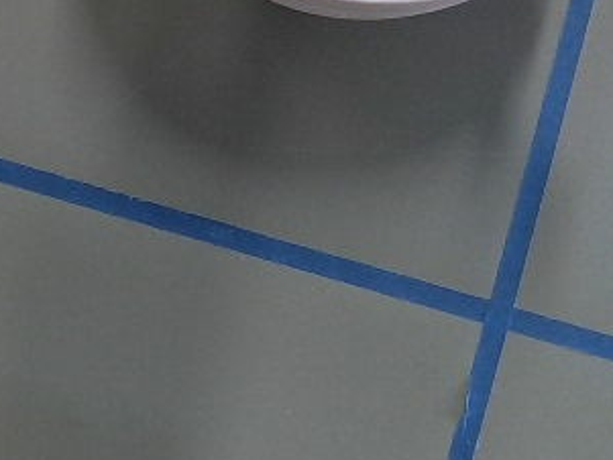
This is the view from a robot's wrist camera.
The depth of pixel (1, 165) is 39.2 centimetres.
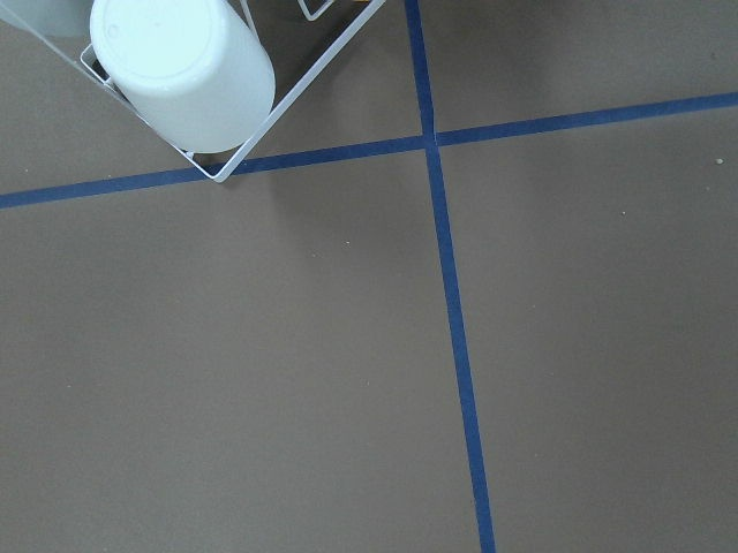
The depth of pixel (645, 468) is 37.0 centimetres.
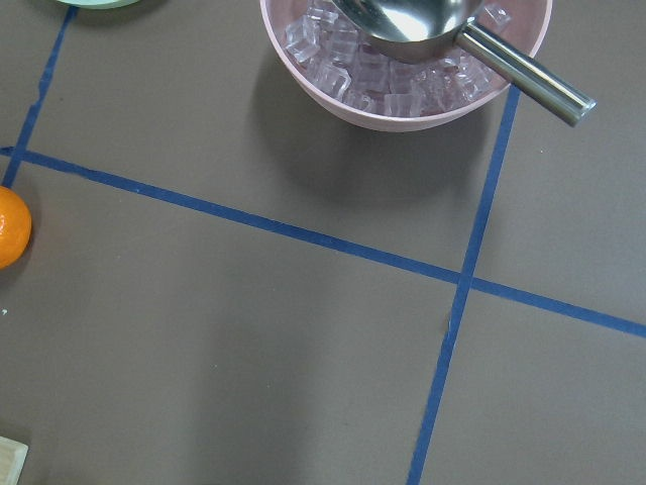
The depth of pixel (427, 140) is 40.4 centimetres.
